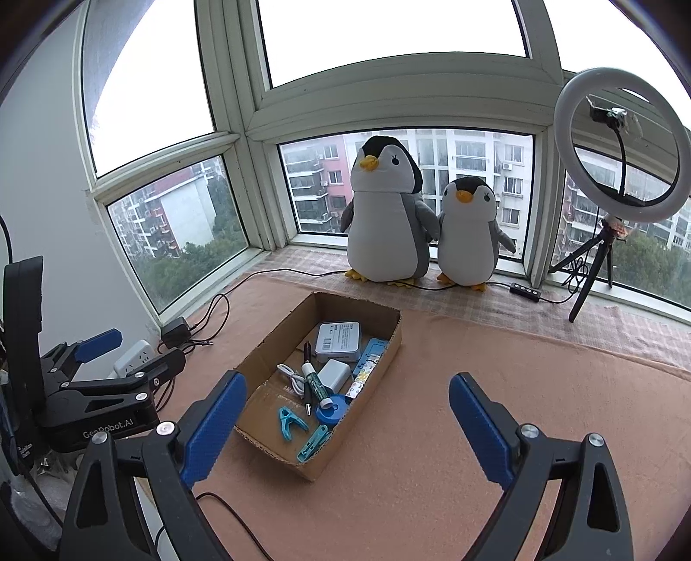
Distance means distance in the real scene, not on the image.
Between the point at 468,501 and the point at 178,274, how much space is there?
0.751 m

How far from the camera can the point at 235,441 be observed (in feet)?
1.031

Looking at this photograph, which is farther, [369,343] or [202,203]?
[202,203]

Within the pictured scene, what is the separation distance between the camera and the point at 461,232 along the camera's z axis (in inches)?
17.53

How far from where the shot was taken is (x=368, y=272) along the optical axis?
1.823 ft

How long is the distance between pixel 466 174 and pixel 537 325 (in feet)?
1.099

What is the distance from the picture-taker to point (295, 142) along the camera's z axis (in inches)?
24.35

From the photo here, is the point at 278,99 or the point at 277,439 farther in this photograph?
the point at 278,99

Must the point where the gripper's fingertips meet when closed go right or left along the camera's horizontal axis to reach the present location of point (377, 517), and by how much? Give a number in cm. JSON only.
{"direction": "right", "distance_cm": 3.2}

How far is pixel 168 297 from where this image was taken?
57.9cm

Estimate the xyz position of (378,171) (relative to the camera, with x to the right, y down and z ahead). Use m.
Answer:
(0.055, -0.229, 0.434)

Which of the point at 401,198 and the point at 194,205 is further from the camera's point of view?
the point at 194,205

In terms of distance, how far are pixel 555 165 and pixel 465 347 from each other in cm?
36.8

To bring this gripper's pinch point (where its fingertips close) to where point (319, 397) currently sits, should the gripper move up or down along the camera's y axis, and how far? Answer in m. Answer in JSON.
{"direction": "down", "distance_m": 0.087}

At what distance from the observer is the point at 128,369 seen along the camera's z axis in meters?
0.370

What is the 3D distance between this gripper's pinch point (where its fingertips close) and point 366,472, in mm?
217

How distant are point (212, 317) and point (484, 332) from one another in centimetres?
56.5

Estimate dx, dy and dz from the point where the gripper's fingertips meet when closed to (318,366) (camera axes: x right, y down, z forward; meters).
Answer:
(-0.044, 0.065, 0.267)

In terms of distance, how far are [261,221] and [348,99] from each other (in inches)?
17.18

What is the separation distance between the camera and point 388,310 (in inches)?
15.73

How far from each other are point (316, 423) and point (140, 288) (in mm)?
494

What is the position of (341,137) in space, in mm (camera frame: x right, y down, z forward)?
(-12, -392, 558)

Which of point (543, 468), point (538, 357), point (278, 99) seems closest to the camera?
point (543, 468)

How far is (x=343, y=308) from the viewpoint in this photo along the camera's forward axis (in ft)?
1.480

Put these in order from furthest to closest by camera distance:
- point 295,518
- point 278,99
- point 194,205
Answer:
point 194,205 > point 278,99 > point 295,518

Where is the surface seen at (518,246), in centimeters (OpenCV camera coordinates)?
(38.6, -12.2, 50.4)

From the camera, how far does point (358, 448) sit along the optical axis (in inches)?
11.56
